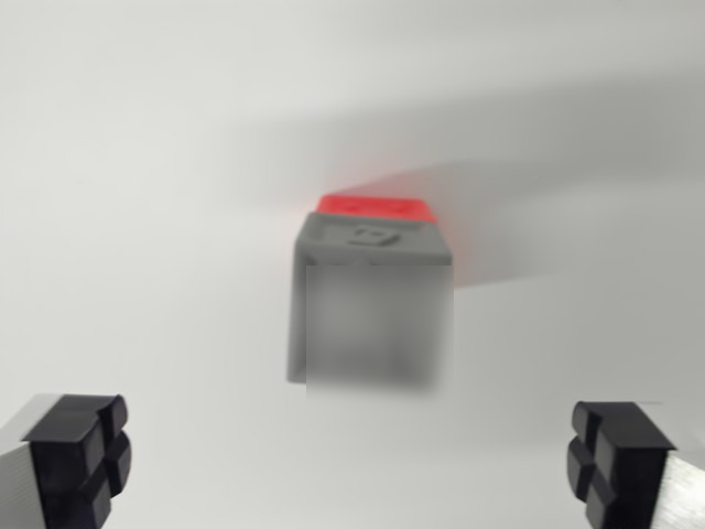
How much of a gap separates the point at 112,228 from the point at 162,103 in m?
0.07

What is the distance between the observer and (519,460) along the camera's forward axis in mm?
331

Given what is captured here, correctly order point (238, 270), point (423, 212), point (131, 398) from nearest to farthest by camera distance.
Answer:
point (423, 212), point (238, 270), point (131, 398)

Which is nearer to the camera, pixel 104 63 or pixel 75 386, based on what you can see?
pixel 104 63

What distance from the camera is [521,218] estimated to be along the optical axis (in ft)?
0.96

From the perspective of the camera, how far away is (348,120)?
281 mm

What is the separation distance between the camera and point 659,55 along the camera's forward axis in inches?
10.66

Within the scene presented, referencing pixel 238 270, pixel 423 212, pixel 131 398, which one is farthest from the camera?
pixel 131 398

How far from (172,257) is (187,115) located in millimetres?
75

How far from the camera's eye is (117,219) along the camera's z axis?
0.30 meters

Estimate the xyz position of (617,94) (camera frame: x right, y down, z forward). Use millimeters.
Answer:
(126, -85, 276)

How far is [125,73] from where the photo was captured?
27.6 cm

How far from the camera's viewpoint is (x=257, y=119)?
28.1cm

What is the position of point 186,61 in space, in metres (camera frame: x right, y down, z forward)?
(-0.085, -0.100, 0.274)

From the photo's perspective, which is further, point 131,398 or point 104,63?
point 131,398

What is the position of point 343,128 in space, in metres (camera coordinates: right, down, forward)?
(-0.009, -0.070, 0.282)

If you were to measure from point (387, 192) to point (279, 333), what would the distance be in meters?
0.10

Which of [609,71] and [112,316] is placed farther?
[112,316]

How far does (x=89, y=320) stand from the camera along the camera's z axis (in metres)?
0.31

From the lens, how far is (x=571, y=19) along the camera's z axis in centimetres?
26.7

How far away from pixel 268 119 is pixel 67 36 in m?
0.10

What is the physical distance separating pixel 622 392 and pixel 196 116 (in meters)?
0.28

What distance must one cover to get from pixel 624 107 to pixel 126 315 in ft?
0.93
